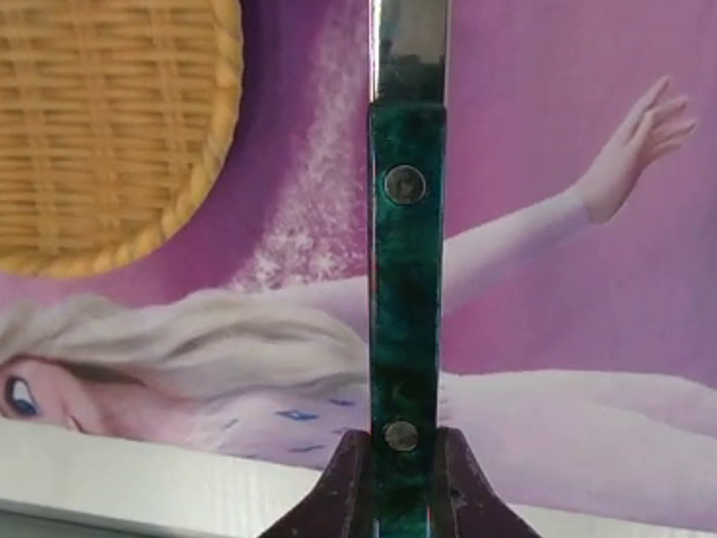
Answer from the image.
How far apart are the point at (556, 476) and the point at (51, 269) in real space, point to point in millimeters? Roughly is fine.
203
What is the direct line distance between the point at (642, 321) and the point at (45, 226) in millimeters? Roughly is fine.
214
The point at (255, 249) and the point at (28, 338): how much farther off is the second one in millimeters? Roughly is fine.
45
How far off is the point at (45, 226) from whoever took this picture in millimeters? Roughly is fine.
287
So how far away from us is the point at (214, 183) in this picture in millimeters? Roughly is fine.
275
